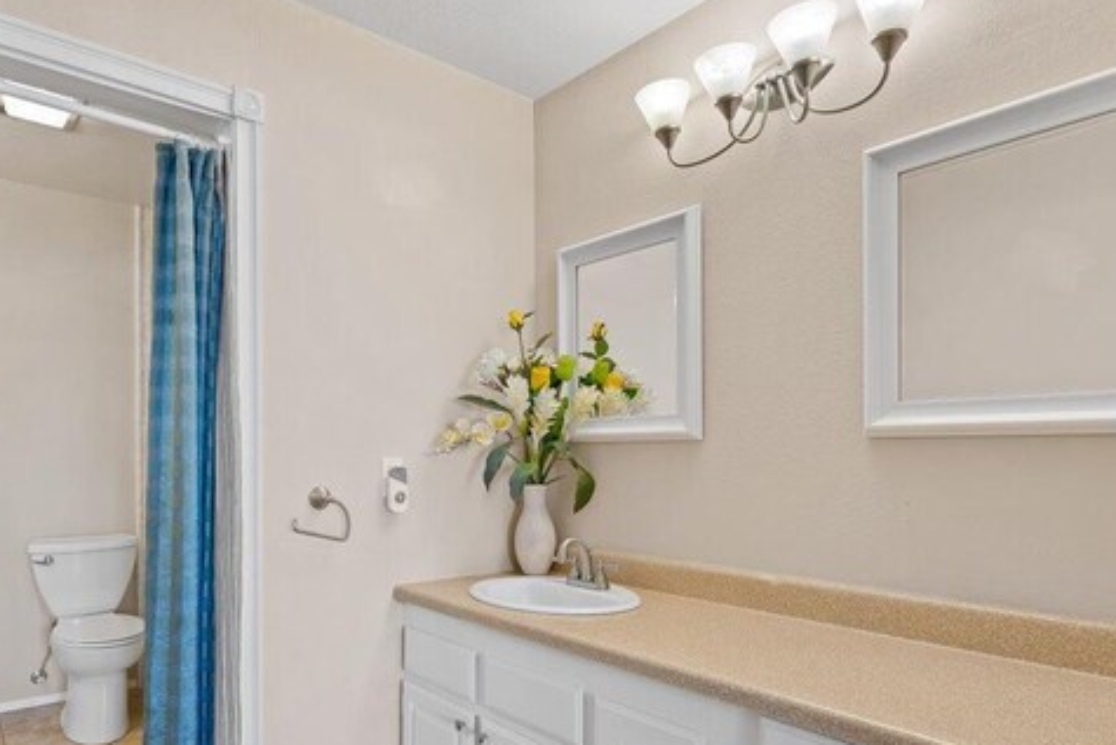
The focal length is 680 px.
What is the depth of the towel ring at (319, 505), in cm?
188.1
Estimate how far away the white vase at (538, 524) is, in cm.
215.0
